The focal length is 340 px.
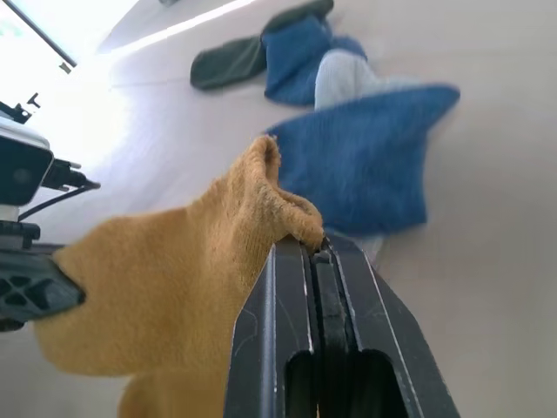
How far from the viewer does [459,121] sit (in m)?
0.211

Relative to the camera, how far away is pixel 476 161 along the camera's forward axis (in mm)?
192

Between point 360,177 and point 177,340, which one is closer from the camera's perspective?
point 177,340

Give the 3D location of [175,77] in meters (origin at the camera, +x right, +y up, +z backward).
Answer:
(-0.131, 0.174, -0.455)

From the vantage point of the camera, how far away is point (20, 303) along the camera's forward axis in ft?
0.503

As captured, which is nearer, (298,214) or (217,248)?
(298,214)

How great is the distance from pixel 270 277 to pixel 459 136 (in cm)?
18.6

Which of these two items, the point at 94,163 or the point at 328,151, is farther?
the point at 94,163

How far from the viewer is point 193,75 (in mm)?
402

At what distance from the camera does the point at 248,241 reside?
10.4cm

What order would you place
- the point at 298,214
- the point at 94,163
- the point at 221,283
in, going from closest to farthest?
the point at 298,214
the point at 221,283
the point at 94,163

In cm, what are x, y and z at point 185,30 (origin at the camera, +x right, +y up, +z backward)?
(-13.8, 28.0, -53.7)

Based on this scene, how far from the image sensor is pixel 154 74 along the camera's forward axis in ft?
1.647

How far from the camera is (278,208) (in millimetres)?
91

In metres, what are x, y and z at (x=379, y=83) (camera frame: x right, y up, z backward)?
(0.074, 0.088, -0.241)

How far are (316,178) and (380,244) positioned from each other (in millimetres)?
57

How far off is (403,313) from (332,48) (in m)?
0.281

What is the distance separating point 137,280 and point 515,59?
0.840ft

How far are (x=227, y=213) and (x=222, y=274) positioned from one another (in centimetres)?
2.3

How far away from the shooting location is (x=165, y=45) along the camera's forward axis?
54.5cm

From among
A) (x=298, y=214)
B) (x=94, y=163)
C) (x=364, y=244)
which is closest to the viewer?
(x=298, y=214)

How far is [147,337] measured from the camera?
0.442ft

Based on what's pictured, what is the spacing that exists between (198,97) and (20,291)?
0.291 m
